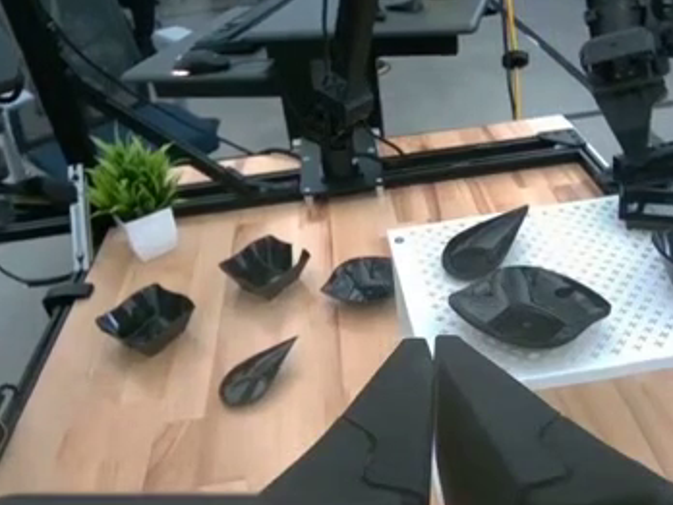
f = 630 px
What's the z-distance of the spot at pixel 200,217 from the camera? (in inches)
37.1 inches.

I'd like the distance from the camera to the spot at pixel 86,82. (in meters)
0.837 meters.

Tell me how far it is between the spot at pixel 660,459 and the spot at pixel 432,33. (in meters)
0.857 meters.

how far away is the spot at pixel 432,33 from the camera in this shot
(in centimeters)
113.5 centimeters.

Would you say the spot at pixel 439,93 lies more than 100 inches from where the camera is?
Yep.

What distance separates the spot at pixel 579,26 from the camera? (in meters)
4.064 meters.

